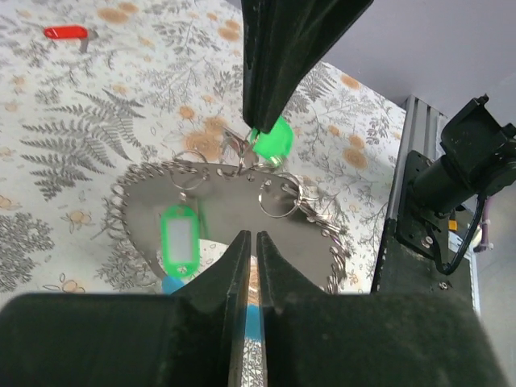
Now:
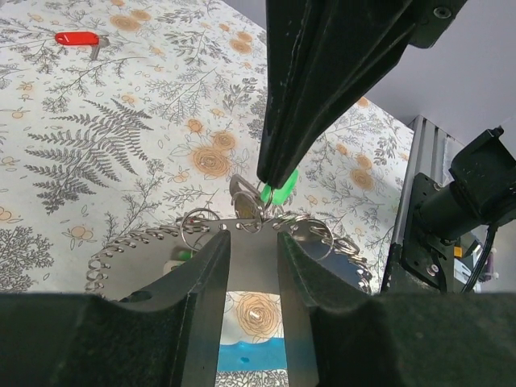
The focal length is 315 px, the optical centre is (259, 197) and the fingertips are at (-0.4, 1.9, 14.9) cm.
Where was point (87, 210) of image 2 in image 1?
[84, 196]
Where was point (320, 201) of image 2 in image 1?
[314, 181]
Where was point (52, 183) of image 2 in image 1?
[49, 171]
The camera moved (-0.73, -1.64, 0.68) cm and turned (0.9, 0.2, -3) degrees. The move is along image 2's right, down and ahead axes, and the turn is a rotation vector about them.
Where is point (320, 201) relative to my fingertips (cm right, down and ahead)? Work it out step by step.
In image 1: (314, 181)
Lens distortion: small, but the shift is too small to rely on once the turn is undone
Estimated depth ≈ 38.6 cm
Right of the camera = (x - centre x) * depth / focal length = (320 - 259) * 38.6 / 315 = 7.5 cm
Down from the camera = (y - centre y) * depth / focal length = (201 - 197) * 38.6 / 315 = 0.5 cm
Offset = (right, down, depth) - fingertips = (7.5, 0.5, 38.6) - (-0.4, 1.9, 14.9) = (7.9, -1.4, 23.7) cm
Would the fingertips close on that exact spot? no
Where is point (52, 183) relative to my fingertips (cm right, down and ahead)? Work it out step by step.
In image 1: (49, 171)
Lens distortion: small
With the camera's turn undone = (49, 171) rotated by (-0.9, -0.2, 3) degrees = (49, 165)
Shift in y = 165 - 183 = -18 px
Pixels from centre = 165 - 197 = -32 px
Depth = (focal length * move down - pixels from centre * move ahead) / shift = (315 * (-1.64) - (-32) * 0.68) / (-18) = (-516.6 - (-21.76)) / (-18) = -494.84 / (-18) = 27.5 cm
Right of the camera ≈ -18.3 cm
Down from the camera ≈ -1.3 cm
Offset = (right, down, depth) - fingertips = (-18.3, -1.3, 27.5) - (-0.4, 1.9, 14.9) = (-17.9, -3.2, 12.6) cm
Would the fingertips close on that exact spot? no
